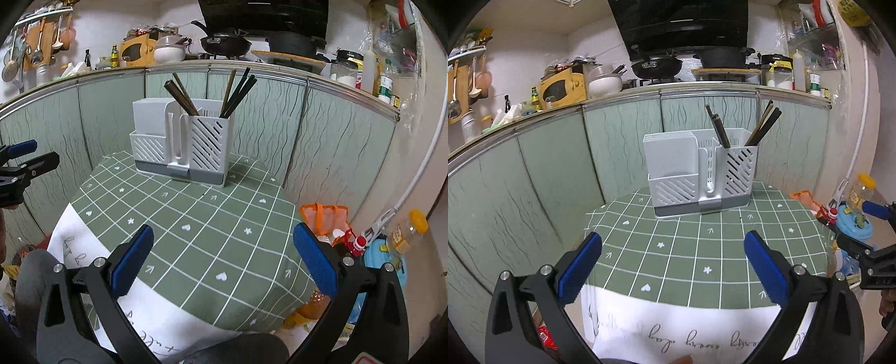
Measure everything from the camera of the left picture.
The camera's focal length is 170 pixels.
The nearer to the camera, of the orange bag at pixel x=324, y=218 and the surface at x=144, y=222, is the surface at x=144, y=222.
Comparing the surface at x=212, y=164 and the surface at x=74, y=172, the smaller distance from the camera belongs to the surface at x=212, y=164.
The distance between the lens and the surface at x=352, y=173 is 0.606 metres.
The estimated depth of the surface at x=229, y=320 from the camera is 0.170 metres.
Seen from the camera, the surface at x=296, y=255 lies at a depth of 0.258 metres.
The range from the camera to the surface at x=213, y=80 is 0.707 metres.
